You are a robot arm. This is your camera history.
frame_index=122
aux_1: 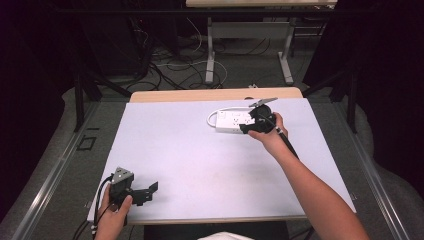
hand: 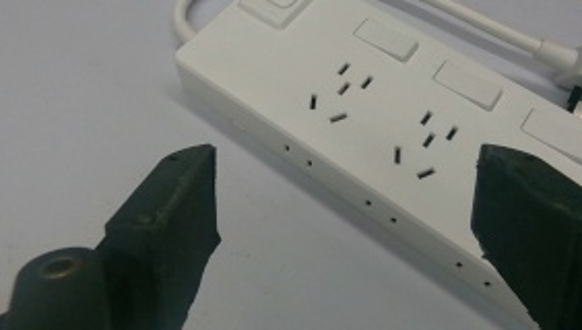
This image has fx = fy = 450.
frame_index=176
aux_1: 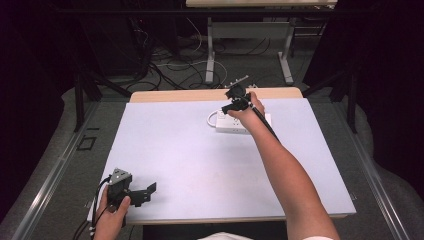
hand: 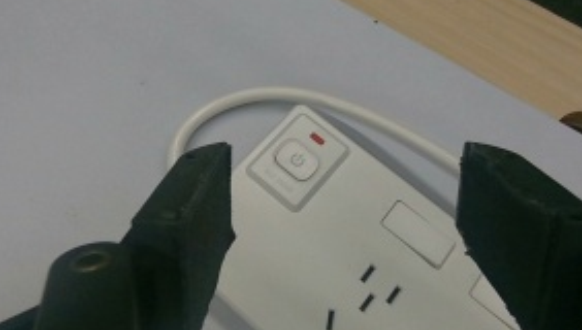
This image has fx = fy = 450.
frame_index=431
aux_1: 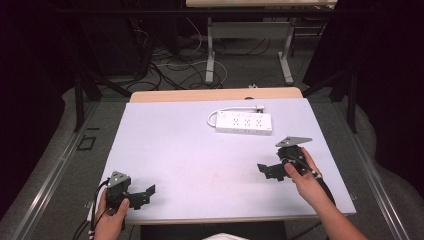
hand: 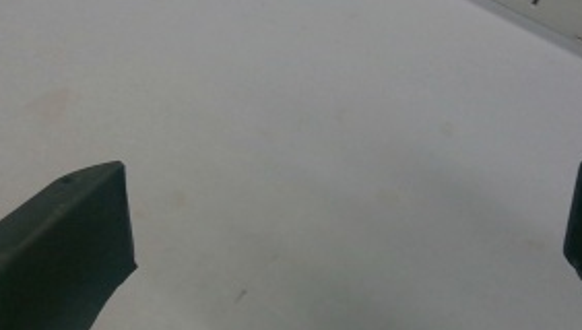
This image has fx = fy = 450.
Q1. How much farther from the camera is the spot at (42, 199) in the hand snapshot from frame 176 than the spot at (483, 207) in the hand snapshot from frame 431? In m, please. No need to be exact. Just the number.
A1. 0.03

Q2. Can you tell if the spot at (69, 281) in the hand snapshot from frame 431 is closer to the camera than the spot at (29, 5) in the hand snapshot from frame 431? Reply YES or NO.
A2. YES

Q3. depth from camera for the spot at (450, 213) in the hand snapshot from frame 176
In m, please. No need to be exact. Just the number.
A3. 0.21

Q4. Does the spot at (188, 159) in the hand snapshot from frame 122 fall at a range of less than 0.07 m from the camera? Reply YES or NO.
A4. NO

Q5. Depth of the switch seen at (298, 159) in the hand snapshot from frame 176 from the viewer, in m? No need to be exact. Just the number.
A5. 0.19

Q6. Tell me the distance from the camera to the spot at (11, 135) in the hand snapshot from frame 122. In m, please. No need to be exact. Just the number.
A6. 0.22

